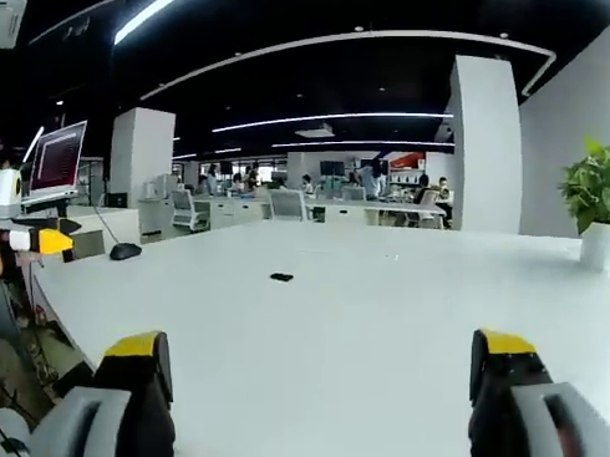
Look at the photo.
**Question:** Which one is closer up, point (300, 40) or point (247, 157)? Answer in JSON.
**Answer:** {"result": "point (300, 40)"}

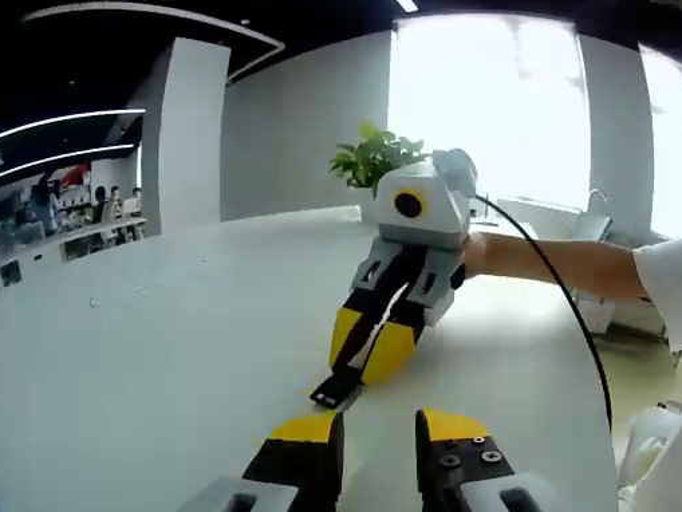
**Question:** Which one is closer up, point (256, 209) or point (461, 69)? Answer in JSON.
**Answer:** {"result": "point (461, 69)"}

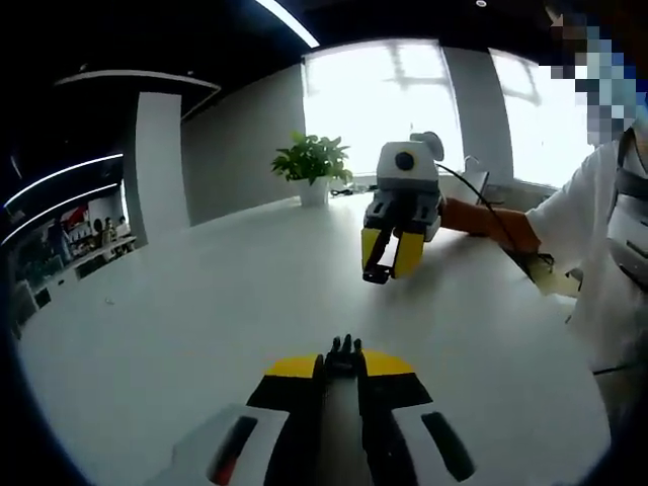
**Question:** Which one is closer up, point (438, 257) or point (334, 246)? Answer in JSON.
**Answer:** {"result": "point (438, 257)"}

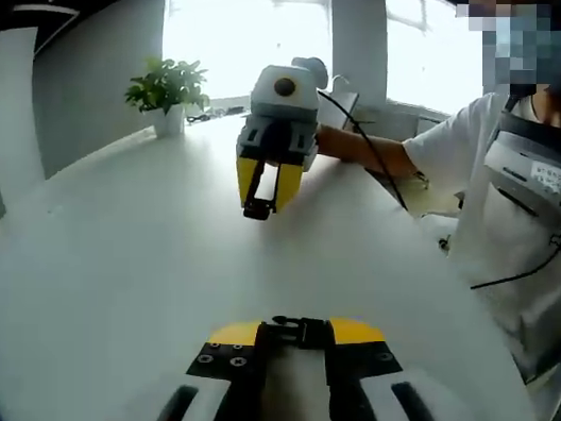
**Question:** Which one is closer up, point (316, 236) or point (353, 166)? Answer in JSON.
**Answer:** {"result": "point (316, 236)"}

